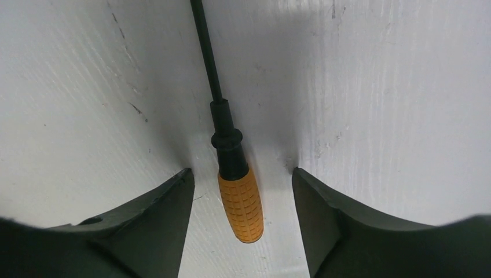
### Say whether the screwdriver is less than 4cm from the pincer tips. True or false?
true

